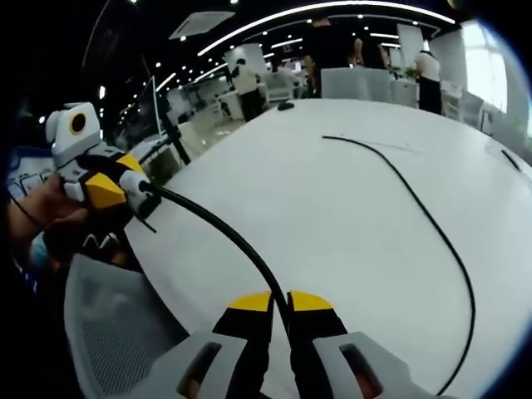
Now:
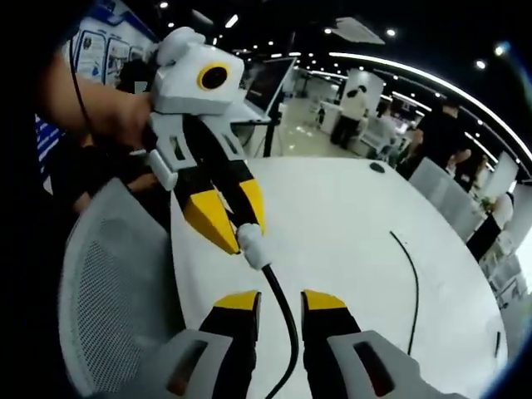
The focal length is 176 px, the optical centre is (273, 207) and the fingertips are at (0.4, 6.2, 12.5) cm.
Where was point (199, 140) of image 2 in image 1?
[89, 162]
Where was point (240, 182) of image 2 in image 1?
[117, 160]
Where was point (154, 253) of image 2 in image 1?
[138, 296]
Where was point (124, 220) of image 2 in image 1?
[98, 282]
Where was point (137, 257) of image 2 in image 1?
[128, 310]
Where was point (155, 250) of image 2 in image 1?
[137, 292]
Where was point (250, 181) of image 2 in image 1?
[125, 156]
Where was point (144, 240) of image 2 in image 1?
[122, 288]
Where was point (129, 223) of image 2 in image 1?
[103, 282]
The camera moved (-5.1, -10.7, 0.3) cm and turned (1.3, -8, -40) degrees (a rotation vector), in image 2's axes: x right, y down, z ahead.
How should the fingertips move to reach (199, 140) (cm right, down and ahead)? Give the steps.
Match in image 1: (89, 162)
Lens distortion: too large to triangulate
Depth by eye ≈ 14.3 cm
Right of the camera ≈ -6.8 cm
Down from the camera ≈ -6.2 cm
Offset = (right, down, depth) − fingertips = (-6.8, -6.2, 14.3) − (0.4, 6.2, 12.5) = (-7.2, -12.4, 1.8) cm
Would closing now pinch that exact spot? no
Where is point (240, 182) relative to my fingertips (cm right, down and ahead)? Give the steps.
Match in image 1: (117, 160)
Lens distortion: too large to triangulate
Depth by eye ≈ 13.6 cm
Right of the camera = (x − centre x) × depth ÷ focal length = (240 − 273) × 13.6 ÷ 176 = -2.6 cm
Down from the camera = (y − centre y) × depth ÷ focal length = (182 − 207) × 13.6 ÷ 176 = -1.9 cm
Offset = (right, down, depth) − fingertips = (-2.6, -1.9, 13.6) − (0.4, 6.2, 12.5) = (-3.0, -8.1, 1.1) cm
Would closing now pinch that exact spot? no
